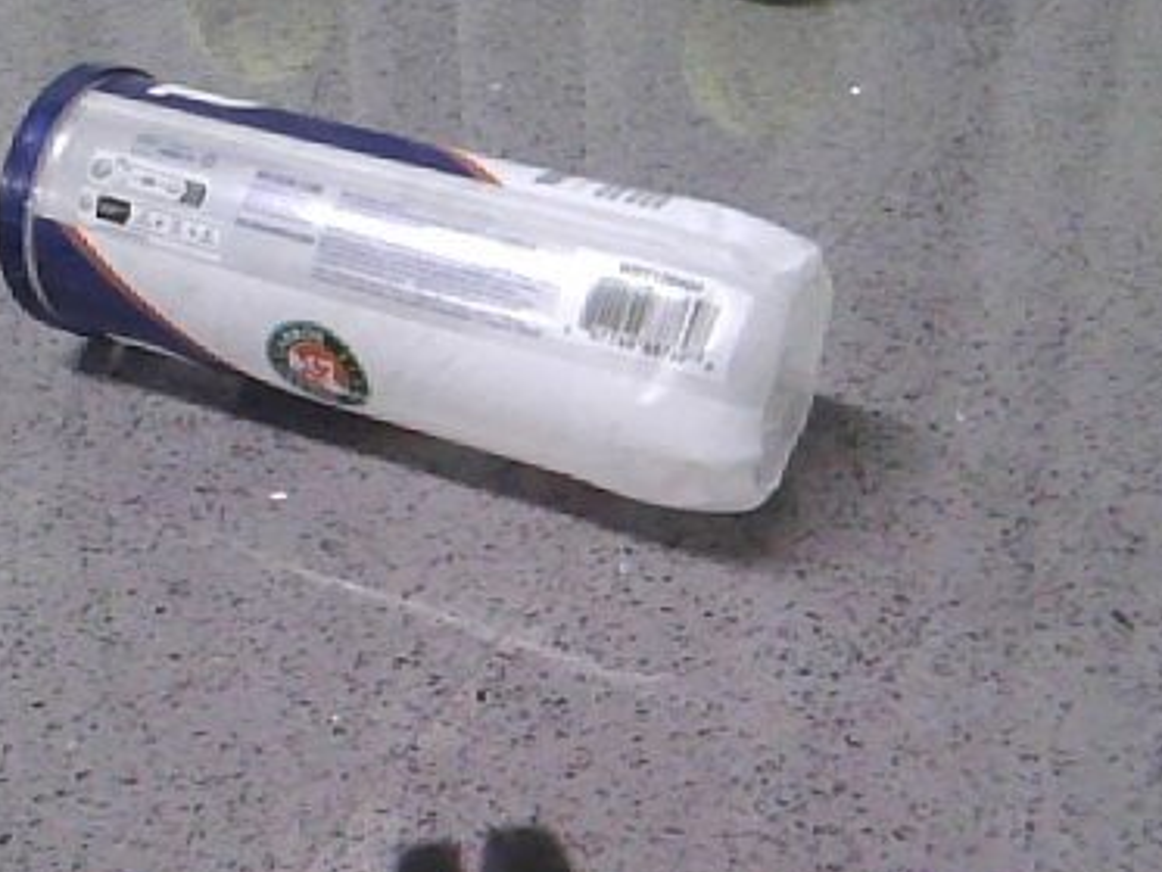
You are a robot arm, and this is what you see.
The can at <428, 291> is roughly 7.0 cm across.
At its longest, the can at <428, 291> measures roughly 22.1 cm.
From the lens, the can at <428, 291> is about 37.2 cm away.
